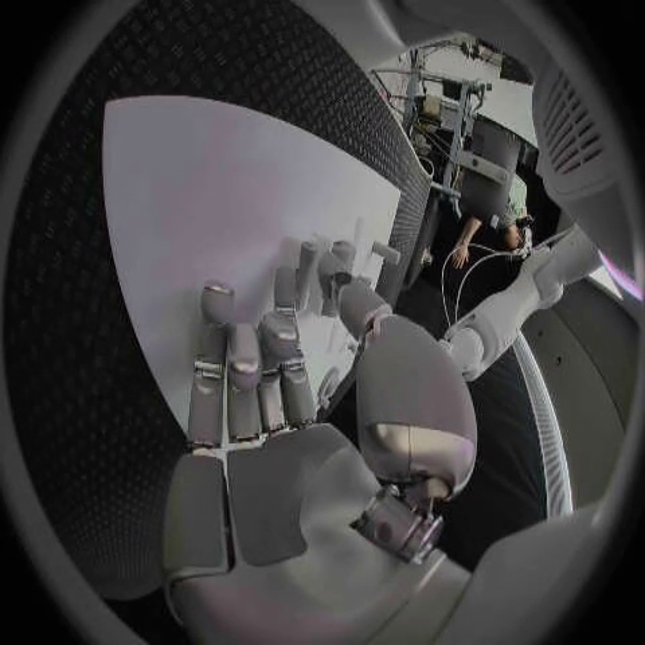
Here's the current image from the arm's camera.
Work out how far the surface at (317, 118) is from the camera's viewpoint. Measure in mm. Approx. 108 millimetres
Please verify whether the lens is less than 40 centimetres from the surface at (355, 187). Yes
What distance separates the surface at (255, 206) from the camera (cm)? Approx. 10.3 centimetres
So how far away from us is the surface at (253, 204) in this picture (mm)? Approx. 102 millimetres
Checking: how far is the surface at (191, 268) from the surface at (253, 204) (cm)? Approx. 4.9 centimetres
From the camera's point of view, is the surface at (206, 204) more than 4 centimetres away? Yes
